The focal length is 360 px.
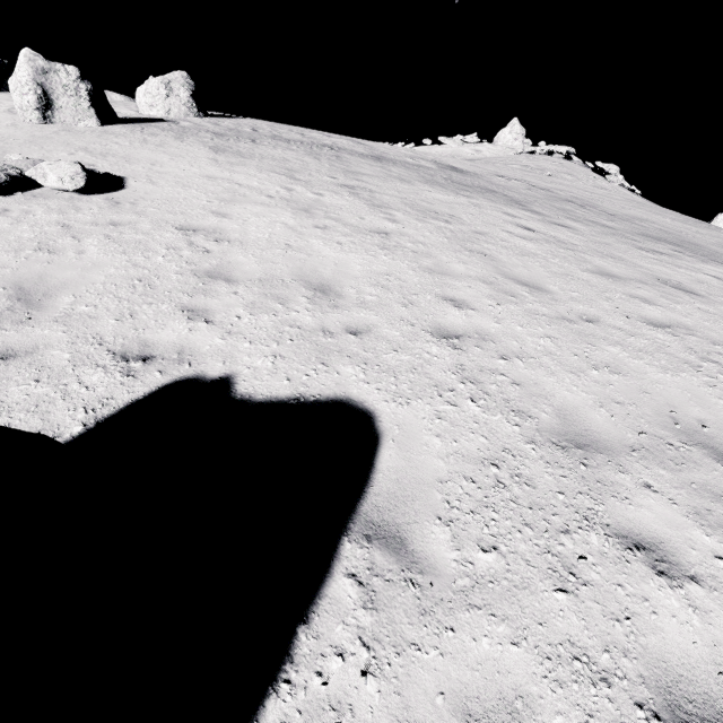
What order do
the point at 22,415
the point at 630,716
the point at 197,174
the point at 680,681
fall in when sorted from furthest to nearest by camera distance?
the point at 197,174 → the point at 22,415 → the point at 680,681 → the point at 630,716

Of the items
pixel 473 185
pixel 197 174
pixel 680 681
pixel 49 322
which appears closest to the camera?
pixel 680 681

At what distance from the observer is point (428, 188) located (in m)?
13.0

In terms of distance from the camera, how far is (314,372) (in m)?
4.48

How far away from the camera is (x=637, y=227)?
13.5m

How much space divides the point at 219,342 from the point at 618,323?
6539 millimetres

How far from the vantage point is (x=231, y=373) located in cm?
432

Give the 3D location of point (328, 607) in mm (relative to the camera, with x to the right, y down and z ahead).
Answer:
(-239, 1766, 2598)

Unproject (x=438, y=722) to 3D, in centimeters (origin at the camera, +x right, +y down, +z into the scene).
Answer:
(47, 219, 219)

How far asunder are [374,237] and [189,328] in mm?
4846

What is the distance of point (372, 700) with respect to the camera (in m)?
2.24

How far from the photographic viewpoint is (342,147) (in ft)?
58.5

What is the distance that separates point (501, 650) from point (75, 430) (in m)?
4.13

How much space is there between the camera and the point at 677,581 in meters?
2.94

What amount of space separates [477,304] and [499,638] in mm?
4840

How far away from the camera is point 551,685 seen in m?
2.37

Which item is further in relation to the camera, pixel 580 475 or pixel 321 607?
pixel 580 475

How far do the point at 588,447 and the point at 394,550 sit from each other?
250 centimetres

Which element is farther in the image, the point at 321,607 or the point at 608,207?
the point at 608,207

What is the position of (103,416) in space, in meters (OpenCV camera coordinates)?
(-2.65, 0.56, 3.71)

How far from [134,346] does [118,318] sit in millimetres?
760

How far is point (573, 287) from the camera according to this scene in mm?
7336

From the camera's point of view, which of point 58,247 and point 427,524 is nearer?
point 427,524
